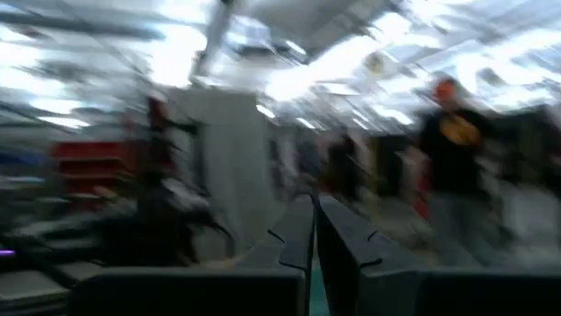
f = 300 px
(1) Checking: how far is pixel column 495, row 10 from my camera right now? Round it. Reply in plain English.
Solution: The camera is 2.7 m from pixel column 495, row 10.
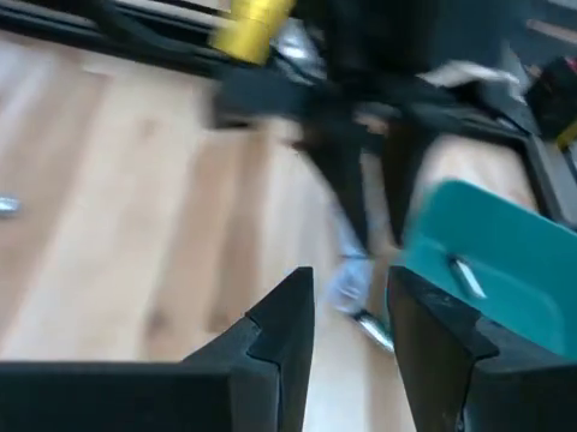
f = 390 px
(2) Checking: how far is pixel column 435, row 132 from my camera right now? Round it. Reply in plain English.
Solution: The camera is 0.2 m from pixel column 435, row 132.
